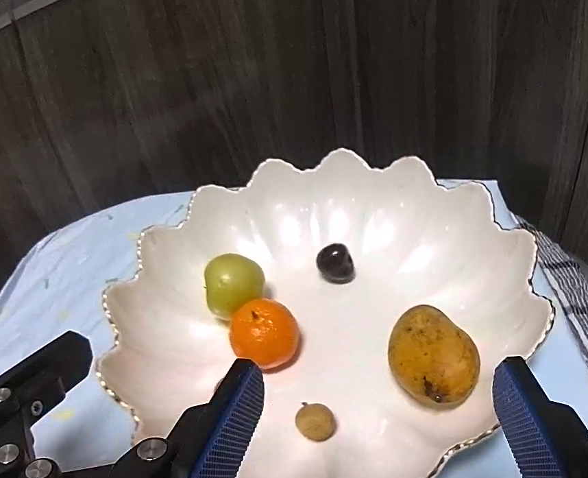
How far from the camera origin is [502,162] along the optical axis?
1.344 feet

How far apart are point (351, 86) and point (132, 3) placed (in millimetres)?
353

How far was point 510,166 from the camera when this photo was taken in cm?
40.0

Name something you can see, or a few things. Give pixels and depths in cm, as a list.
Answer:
- mango [432,354]: 21.4 cm

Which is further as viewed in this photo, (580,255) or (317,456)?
(580,255)

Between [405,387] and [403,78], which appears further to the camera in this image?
[403,78]

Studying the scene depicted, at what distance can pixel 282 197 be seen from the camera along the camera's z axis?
0.363 m

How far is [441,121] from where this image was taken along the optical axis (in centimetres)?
47.9

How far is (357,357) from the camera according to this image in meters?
0.274

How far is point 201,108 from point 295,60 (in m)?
0.147

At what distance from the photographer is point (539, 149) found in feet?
1.157

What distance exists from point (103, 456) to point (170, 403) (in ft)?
0.250

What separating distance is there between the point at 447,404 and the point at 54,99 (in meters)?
0.524

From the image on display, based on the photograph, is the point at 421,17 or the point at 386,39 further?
the point at 386,39

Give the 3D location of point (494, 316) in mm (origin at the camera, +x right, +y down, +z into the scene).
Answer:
(126, 50, 243)

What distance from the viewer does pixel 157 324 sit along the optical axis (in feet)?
0.969

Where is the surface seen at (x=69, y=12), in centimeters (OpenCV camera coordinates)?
(-27.9, -26.2, 39.6)

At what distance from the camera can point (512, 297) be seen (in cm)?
23.4
